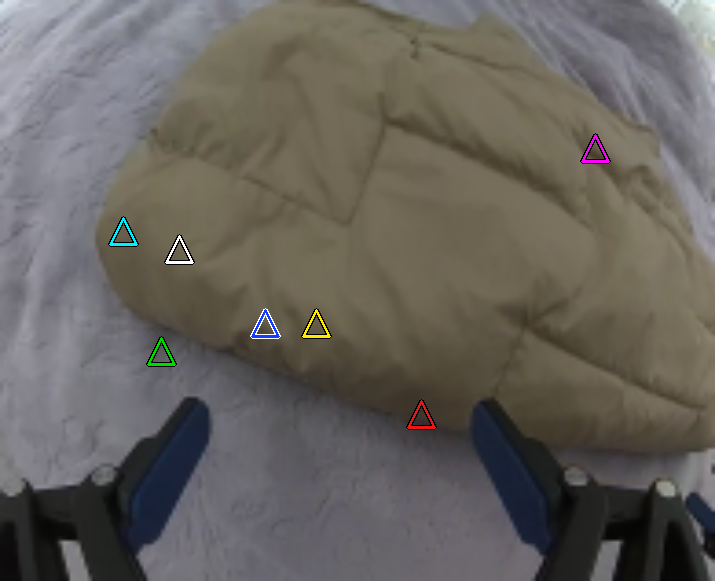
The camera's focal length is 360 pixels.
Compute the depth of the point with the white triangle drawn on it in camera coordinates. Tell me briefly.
I'd say 5.5 inches.

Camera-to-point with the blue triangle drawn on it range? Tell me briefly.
Depth: 5.5 inches.

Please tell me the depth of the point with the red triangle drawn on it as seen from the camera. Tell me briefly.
Around 6.0 inches.

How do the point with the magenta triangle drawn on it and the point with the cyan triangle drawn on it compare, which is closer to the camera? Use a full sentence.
The point with the cyan triangle drawn on it, I think.

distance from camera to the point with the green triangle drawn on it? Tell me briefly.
About 6.0 inches.

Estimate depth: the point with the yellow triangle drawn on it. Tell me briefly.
5.5 inches from the camera.

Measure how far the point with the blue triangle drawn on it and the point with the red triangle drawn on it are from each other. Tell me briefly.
My estimate is 3.1 inches.

